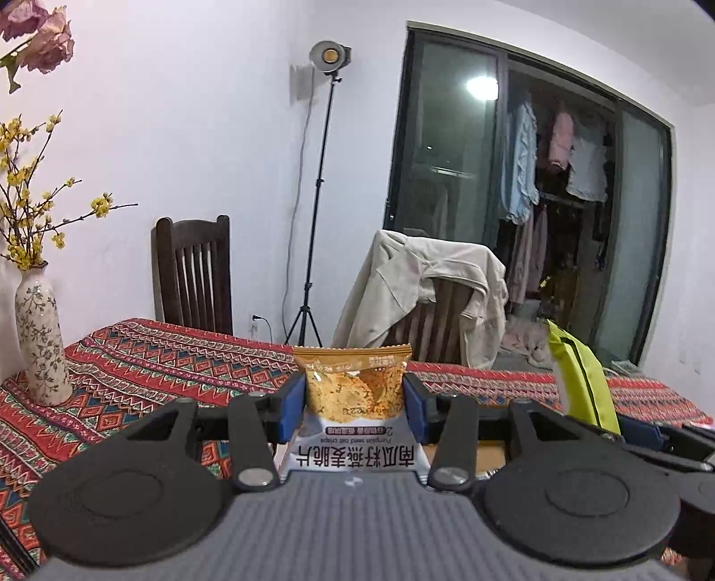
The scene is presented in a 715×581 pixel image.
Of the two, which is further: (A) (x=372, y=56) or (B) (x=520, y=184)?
(B) (x=520, y=184)

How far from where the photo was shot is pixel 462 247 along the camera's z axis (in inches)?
44.91

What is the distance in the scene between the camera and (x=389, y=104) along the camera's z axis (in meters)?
1.671

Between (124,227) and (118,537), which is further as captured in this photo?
(124,227)

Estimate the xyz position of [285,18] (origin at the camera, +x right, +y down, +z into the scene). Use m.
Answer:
(-0.334, -1.354, 1.173)

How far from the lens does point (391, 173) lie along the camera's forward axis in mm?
1816

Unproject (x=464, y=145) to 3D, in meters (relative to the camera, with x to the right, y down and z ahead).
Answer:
(0.684, -0.944, 1.853)

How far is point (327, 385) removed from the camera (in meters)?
0.141

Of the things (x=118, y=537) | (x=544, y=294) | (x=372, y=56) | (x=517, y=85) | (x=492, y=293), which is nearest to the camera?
(x=118, y=537)

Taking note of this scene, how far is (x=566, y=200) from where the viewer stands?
2.786m

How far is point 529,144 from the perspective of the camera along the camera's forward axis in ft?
7.175

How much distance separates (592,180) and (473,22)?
1.779 m

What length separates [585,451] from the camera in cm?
5.7

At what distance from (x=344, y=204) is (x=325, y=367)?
67.12 inches

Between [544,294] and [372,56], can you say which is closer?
[372,56]

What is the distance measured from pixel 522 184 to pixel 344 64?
5.239ft

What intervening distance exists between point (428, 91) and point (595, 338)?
2.142 m

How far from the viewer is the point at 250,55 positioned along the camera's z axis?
988mm

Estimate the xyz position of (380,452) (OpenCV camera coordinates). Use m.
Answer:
(0.010, 0.061, 0.121)

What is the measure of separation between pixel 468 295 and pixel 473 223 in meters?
0.991

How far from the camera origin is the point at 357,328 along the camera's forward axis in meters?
1.153

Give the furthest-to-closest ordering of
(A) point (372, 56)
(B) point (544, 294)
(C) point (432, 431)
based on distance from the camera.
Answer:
(B) point (544, 294), (A) point (372, 56), (C) point (432, 431)
